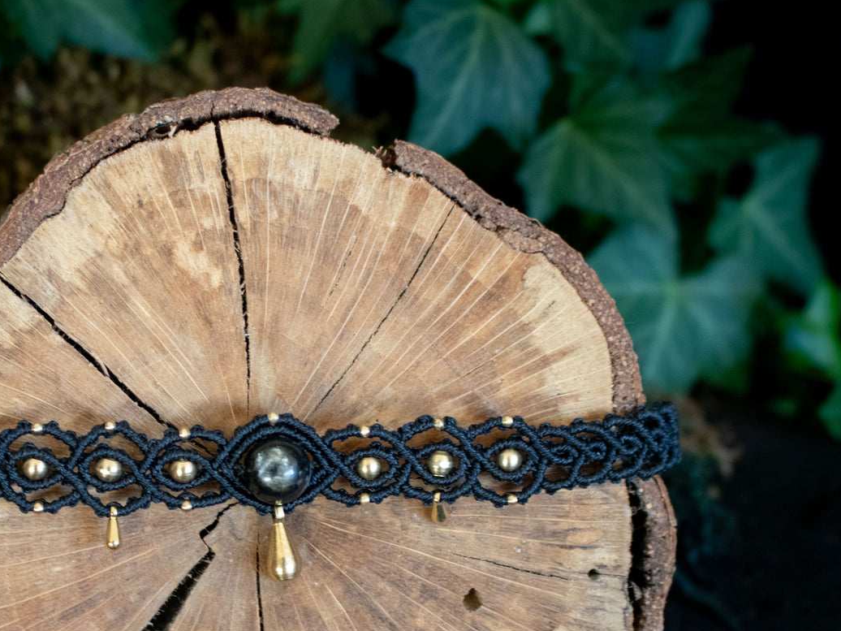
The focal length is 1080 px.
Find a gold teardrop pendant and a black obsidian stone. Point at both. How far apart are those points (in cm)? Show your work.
Gold teardrop pendant: at (282, 550), depth ≈ 15.5 cm
Black obsidian stone: at (277, 471), depth ≈ 14.9 cm
Gap across the image ≈ 1.2 cm
Depth gap = 15.5 - 14.9 = 0.6 cm
Straight-line distance = √(gap across the image² + depth gap²) = √(1.2² + 0.6²) = 1.3 cm
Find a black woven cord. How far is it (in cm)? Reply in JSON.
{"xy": [221, 462], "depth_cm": 15.3}
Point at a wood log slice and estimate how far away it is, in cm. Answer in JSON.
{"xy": [190, 600], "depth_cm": 16.5}
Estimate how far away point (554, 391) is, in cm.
16.4
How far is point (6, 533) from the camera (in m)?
0.16
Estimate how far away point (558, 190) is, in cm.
24.0
